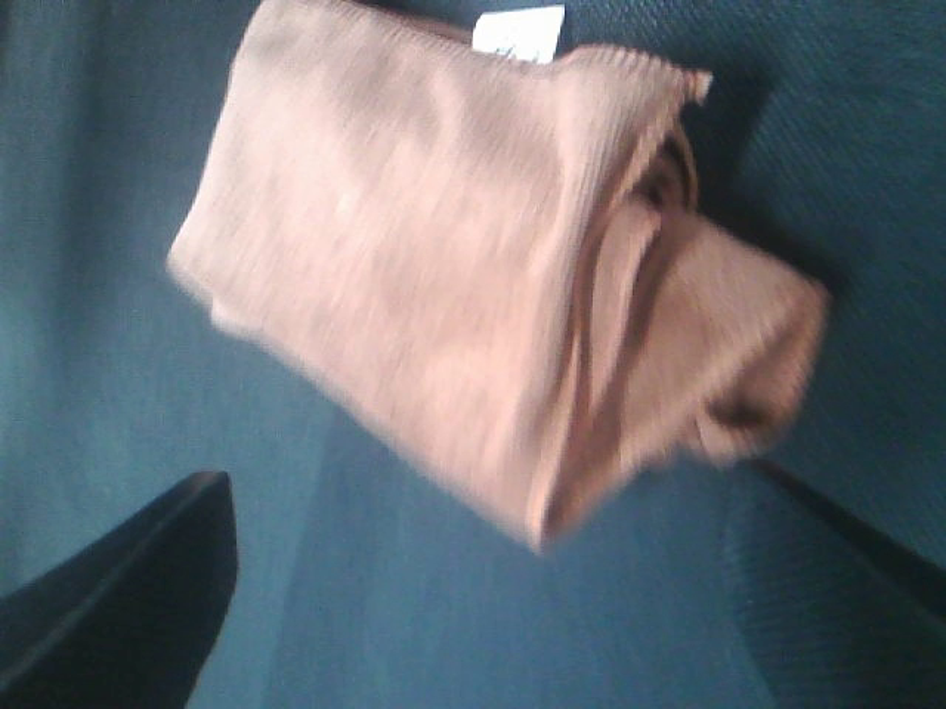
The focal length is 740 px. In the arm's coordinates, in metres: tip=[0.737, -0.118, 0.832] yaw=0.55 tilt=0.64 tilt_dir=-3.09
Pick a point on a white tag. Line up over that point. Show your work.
White tag: pixel (521, 30)
Going straight down, the gripper lands at: (646, 429)
Error right in the picture ~ -0.036 m
Error up in the picture ~ 0.105 m
Picture right, in the arm's axes = (cos(yaw), sin(yaw)) = (cos(0.55), sin(0.55)) = (0.853, 0.523)
Picture up, in the arm's axes = (-sin(yaw), cos(yaw)) = (-0.523, 0.853)
Move = error right * picture right + error up * picture up = -0.036 * (0.853, 0.523) + 0.105 * (-0.523, 0.853) = (-0.086, 0.071) m
Goal = tip + move = (0.737, -0.118) + (-0.086, 0.071) = (0.651, -0.047) m
Length of the move = sqrt((-0.086)**2 + 0.071**2) = 0.112 m
Lined up before the move (within 0.02 m)? 0.112 >= 0.02, so no
